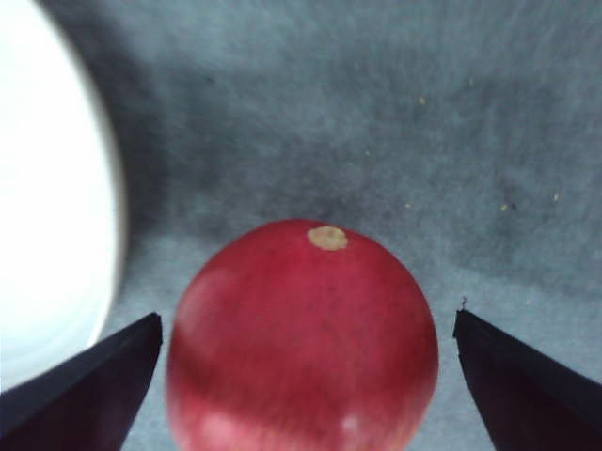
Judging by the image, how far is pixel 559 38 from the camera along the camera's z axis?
132 mm

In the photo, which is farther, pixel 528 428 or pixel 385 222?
pixel 385 222

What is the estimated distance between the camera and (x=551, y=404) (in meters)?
0.082

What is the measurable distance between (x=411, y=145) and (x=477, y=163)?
0.074ft

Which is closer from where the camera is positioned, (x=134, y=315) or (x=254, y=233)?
(x=254, y=233)

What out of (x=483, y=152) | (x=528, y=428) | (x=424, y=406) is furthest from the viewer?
(x=483, y=152)

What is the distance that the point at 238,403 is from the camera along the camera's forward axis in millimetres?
93

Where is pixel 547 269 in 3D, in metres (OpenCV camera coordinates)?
(0.082, 0.015, 0.147)

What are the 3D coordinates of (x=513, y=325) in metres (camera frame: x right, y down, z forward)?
(0.073, 0.036, 0.153)

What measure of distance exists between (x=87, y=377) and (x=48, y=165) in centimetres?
10.9

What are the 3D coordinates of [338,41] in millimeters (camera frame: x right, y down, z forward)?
(10, -61, 143)

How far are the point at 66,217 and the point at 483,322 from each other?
15.5cm

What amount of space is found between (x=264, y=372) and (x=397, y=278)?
0.043 m

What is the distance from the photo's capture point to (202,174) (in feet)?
0.531

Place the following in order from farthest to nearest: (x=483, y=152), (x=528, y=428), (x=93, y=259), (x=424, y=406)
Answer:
(x=93, y=259) > (x=483, y=152) > (x=424, y=406) > (x=528, y=428)

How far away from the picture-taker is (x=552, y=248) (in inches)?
5.71

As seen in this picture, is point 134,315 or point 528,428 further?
point 134,315

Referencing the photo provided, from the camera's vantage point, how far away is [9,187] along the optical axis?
0.563 feet

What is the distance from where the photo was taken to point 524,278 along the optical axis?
14.9 cm

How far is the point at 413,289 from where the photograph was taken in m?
0.117

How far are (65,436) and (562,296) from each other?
151mm

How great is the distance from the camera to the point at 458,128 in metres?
0.142
